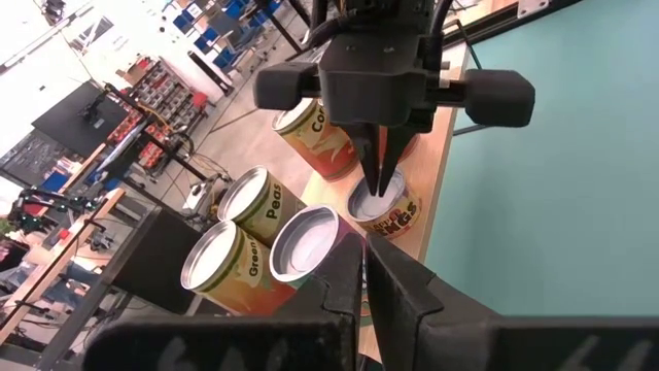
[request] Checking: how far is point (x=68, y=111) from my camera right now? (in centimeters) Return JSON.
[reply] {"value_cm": 264.3}
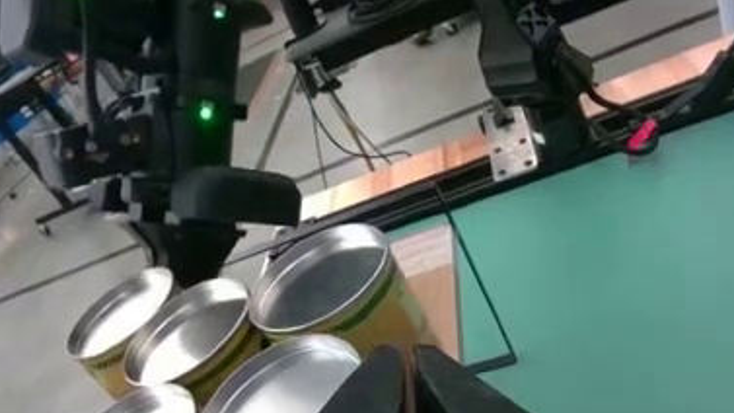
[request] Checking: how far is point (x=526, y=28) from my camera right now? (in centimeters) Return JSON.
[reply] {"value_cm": 61.9}
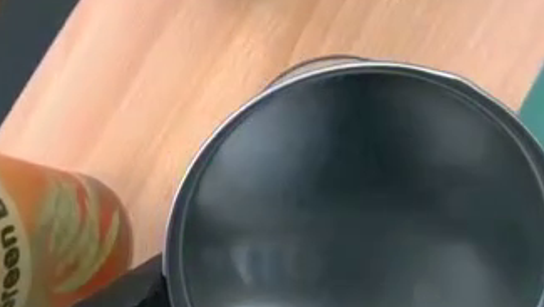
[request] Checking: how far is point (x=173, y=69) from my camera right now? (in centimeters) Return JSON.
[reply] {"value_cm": 24.3}
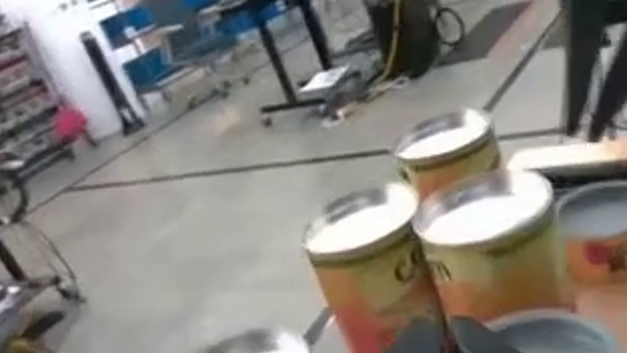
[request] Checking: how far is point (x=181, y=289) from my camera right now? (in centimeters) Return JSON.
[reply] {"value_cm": 293.0}
